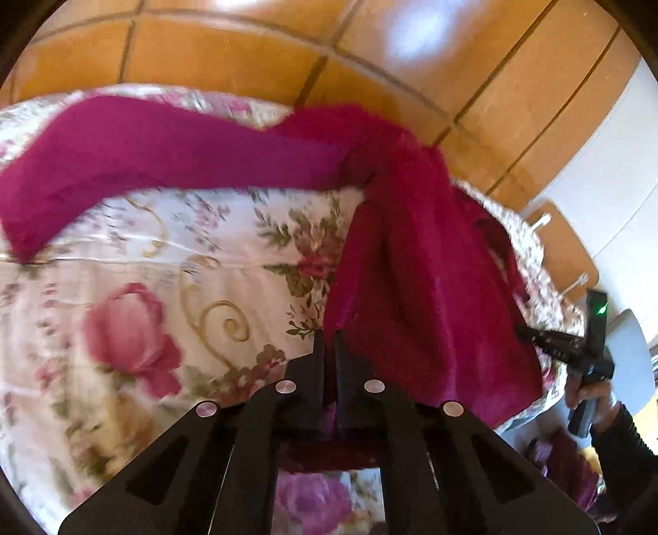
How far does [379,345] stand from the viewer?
15.1cm

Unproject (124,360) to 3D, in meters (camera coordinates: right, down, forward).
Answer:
(-0.110, 0.046, 0.099)

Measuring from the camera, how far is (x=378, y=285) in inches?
7.15

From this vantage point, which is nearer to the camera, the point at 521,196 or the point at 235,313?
the point at 235,313

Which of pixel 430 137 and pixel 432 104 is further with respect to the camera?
pixel 430 137

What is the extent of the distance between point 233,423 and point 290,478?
73 millimetres

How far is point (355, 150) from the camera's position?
0.871 feet

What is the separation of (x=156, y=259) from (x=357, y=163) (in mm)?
226

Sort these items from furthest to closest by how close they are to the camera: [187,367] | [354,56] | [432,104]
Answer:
[432,104] → [354,56] → [187,367]

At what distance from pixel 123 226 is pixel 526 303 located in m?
0.651

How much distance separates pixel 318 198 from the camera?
0.863 ft

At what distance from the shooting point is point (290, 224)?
0.729 ft

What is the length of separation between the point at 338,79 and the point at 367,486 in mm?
621

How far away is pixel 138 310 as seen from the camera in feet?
0.390

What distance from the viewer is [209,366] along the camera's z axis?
124mm

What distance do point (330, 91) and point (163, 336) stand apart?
0.543 meters

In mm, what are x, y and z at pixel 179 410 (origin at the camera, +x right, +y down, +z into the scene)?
(-77, 69, 102)

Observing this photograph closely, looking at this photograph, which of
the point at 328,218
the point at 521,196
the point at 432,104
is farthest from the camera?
the point at 521,196

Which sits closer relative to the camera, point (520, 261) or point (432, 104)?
point (432, 104)

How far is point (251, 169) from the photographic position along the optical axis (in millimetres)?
214

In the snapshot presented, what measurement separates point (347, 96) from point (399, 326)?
0.518 metres

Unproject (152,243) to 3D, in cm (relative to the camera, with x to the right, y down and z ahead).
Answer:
(-12.5, -2.3, 14.9)

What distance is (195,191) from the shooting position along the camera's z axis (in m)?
0.198
